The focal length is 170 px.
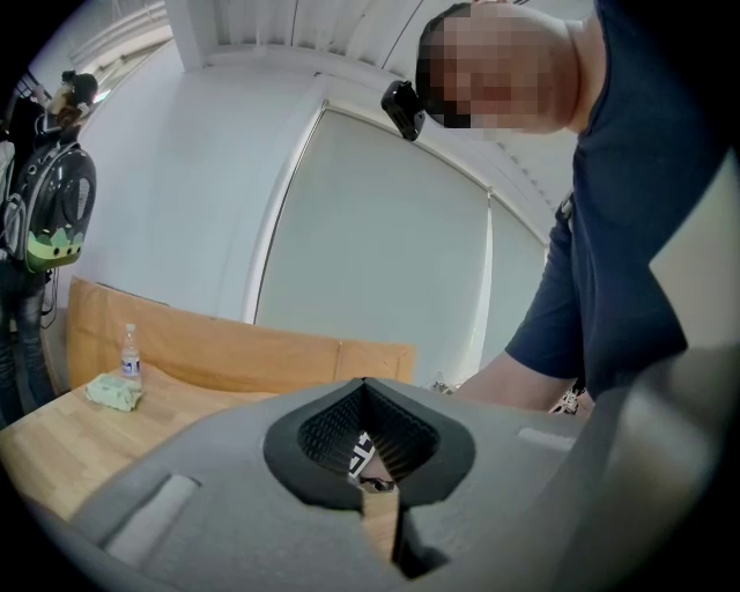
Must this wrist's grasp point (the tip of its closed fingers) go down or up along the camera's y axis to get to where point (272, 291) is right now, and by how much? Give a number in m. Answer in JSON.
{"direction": "up", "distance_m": 0.071}

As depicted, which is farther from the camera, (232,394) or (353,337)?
(353,337)

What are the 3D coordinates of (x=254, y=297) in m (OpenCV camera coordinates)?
(-0.573, 0.013, 0.777)

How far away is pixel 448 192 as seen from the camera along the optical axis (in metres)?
1.346

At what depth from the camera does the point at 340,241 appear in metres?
1.009

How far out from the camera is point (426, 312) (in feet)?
4.067

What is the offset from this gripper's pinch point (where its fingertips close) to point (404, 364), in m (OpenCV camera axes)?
(0.173, 0.318, 0.772)

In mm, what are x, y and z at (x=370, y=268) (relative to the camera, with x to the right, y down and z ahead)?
(3, -165, 1081)

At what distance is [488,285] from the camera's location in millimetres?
1499

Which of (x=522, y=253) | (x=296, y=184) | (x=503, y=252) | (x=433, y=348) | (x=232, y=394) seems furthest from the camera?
(x=522, y=253)

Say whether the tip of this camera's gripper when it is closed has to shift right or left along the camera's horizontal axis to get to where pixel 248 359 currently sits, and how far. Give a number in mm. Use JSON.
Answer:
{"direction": "left", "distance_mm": 506}

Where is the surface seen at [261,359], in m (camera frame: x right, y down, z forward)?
(-0.444, 0.263, 0.626)

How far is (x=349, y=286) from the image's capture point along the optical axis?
40.66 inches

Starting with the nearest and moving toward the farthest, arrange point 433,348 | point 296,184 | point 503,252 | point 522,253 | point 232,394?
point 232,394
point 296,184
point 433,348
point 503,252
point 522,253

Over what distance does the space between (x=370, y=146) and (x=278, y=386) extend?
1623mm

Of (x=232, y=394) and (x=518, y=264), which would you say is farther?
(x=518, y=264)

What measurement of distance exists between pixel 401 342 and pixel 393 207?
948 mm

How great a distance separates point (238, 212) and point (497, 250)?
217.0 cm

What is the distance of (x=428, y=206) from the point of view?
1.256 metres

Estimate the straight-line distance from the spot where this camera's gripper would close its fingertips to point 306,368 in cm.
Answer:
70.0

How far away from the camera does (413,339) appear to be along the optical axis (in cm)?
120.2

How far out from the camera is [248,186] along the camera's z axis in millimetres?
638

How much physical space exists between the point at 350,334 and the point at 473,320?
1.138 metres

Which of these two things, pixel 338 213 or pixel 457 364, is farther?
pixel 457 364

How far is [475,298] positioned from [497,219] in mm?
1019

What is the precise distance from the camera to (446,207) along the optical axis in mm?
1331

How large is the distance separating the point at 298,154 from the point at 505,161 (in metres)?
2.024
